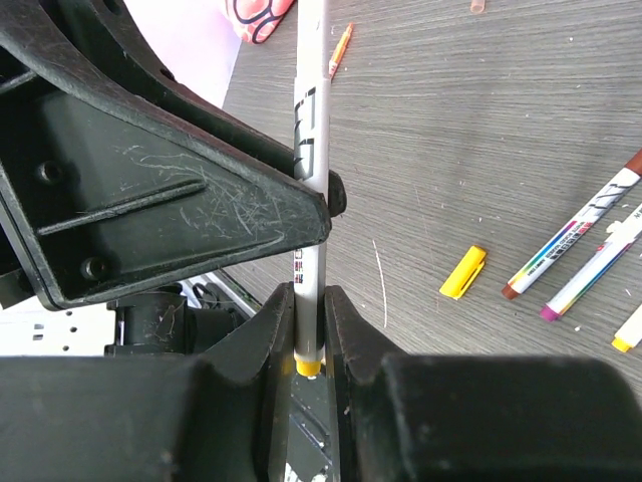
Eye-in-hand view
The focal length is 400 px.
Measure how far the yellow pen cap at (471, 263) is from the gripper's fingertips.
A. 10.0 cm
B. 17.1 cm
Answer: B
